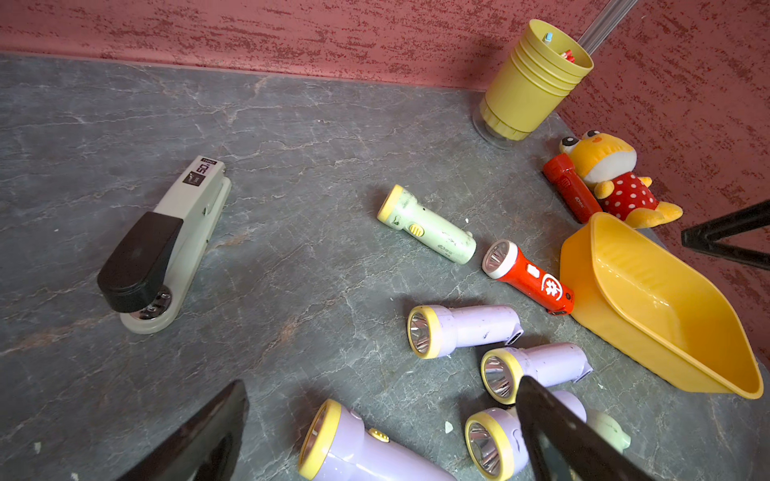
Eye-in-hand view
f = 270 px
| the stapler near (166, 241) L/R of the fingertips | left |
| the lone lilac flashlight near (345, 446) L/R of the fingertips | left |
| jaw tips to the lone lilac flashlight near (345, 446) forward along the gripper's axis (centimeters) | 4.1 |
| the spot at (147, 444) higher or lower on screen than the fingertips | lower |
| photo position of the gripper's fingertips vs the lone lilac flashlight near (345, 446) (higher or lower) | higher |
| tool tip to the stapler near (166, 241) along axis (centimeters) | 11.1 |
